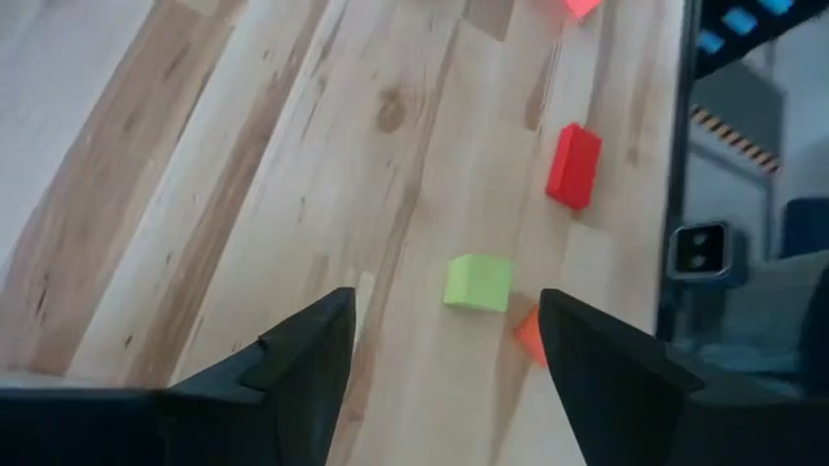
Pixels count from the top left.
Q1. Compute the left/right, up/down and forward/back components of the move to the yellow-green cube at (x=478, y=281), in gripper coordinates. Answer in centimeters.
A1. 2.7 cm right, then 5.9 cm down, then 13.7 cm forward

